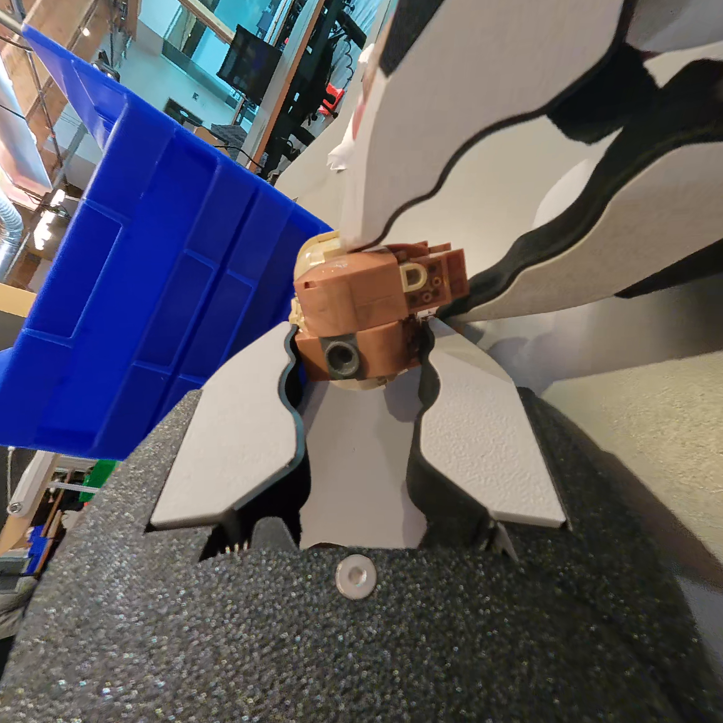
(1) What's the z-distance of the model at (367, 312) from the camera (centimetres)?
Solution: 10.2 centimetres.
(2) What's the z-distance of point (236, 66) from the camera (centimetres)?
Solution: 253.1 centimetres.
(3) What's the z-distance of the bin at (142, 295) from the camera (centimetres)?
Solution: 20.2 centimetres.
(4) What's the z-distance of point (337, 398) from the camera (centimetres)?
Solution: 24.9 centimetres.
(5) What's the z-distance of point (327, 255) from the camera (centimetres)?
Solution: 11.4 centimetres.
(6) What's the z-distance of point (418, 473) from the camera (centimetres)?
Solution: 7.3 centimetres.
